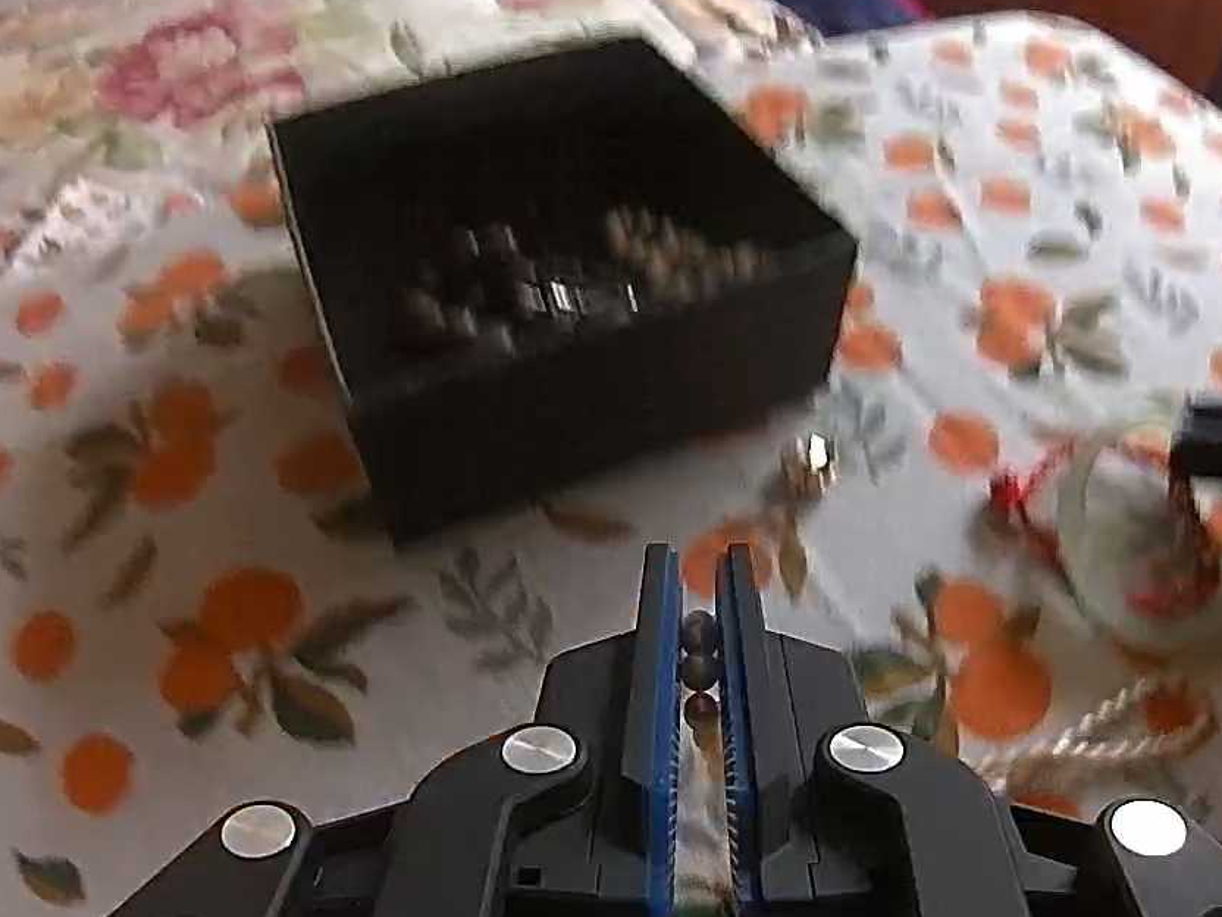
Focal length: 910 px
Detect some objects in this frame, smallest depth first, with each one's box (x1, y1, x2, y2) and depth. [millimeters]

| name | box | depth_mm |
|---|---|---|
| red string bracelet | [986, 439, 1222, 619] | 215 |
| black open box | [270, 38, 856, 542] | 294 |

